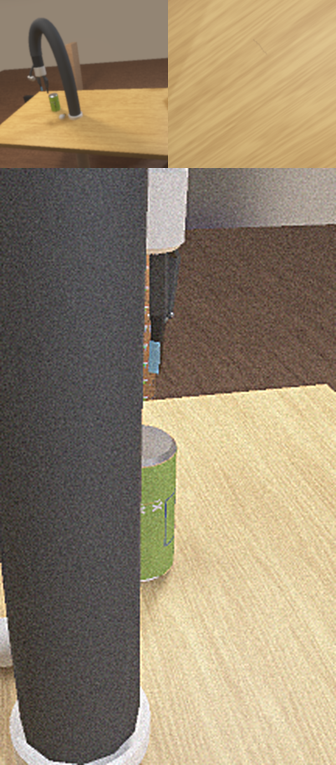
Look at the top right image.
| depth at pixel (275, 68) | 26 centimetres |
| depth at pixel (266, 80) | 26 centimetres |
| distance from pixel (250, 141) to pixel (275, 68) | 6 centimetres |
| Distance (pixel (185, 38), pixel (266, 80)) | 7 centimetres |
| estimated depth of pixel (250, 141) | 26 centimetres |
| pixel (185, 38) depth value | 24 centimetres |
